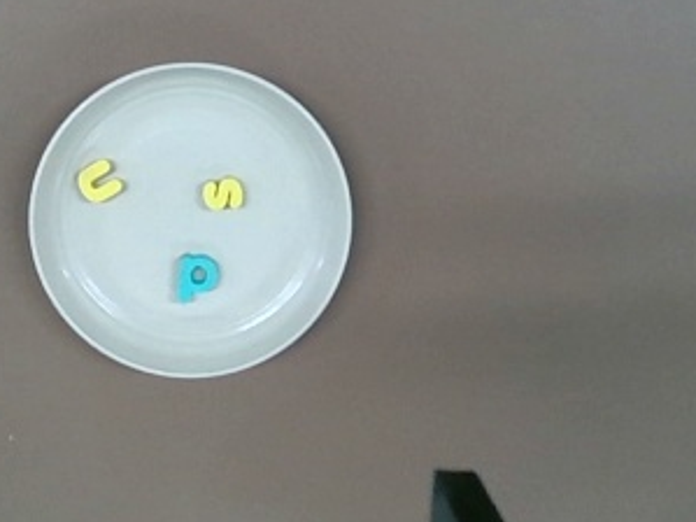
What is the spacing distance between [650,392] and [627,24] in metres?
0.244

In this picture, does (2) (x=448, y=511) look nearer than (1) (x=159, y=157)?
Yes

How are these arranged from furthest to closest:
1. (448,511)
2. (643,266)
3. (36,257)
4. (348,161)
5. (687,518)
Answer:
(687,518), (643,266), (348,161), (36,257), (448,511)

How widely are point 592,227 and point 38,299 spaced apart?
0.361m

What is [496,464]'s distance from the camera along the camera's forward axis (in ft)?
2.095

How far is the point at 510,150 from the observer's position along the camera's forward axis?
1.920 feet

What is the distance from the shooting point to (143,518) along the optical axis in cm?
61.6

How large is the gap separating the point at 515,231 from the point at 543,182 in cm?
3.6

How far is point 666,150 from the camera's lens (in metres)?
0.599

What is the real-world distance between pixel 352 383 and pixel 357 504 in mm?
86

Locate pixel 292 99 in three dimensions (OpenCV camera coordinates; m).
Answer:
(-0.034, -0.097, 0.537)

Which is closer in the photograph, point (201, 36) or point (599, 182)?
point (201, 36)

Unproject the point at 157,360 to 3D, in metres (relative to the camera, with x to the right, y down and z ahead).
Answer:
(-0.122, 0.063, 0.573)

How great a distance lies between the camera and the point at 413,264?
0.595 m

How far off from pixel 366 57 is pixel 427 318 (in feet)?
0.571

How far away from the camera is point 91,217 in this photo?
1.812 feet

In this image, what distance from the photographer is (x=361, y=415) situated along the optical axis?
617mm

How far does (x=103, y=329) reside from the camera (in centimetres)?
56.6

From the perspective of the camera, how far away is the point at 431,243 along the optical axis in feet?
1.947

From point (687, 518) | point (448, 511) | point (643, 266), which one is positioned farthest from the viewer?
point (687, 518)

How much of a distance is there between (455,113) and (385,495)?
26.0cm

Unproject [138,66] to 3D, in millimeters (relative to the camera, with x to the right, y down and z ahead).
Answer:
(-130, -120, 539)

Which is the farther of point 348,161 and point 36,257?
point 348,161
